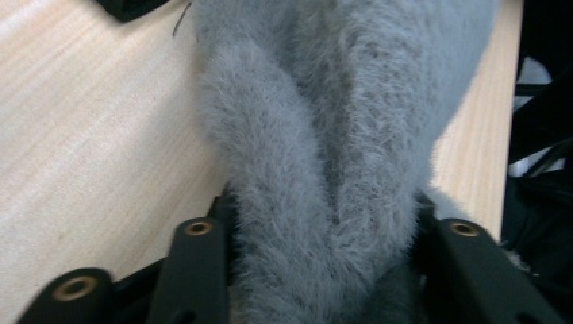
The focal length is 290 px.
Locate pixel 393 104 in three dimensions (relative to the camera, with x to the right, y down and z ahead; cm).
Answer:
(2.9, -1.6, 8.0)

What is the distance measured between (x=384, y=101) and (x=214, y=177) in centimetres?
6.6

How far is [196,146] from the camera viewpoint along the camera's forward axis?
11.1cm

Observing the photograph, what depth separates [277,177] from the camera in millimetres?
80

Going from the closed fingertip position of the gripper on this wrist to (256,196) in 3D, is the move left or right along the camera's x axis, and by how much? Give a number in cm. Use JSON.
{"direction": "left", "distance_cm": 1.8}

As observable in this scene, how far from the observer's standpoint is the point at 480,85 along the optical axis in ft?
0.634

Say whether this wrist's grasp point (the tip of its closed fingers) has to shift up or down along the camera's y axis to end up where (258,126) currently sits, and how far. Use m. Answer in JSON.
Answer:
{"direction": "up", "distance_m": 0.018}

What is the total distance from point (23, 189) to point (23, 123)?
0.022m

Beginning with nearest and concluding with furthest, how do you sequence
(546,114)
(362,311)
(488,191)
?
(362,311)
(488,191)
(546,114)

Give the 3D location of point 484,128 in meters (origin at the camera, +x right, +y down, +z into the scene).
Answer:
(0.123, -0.021, 0.181)

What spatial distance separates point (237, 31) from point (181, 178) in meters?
0.058

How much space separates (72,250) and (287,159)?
7.2 cm

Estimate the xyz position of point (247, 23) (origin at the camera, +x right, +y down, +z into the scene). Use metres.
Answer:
(-0.015, -0.052, 0.110)

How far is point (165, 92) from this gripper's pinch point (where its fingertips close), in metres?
0.067

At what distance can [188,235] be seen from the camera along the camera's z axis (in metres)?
0.067

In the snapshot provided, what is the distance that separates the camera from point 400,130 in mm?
80

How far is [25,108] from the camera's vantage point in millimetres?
96

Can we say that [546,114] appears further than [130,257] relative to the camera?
Yes

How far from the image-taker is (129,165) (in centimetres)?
10.2

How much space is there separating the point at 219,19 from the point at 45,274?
10.0cm

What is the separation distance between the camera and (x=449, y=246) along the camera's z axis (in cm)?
6.4

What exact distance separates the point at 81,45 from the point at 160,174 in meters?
0.058

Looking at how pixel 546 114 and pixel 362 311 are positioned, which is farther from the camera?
pixel 546 114

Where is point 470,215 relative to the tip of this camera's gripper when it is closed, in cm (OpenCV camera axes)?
(8.9, 2.1, 4.2)

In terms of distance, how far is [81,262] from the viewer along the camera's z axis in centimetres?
9.0

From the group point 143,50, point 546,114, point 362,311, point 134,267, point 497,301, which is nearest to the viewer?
point 497,301

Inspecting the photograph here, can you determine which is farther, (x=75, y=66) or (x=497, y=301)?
(x=75, y=66)
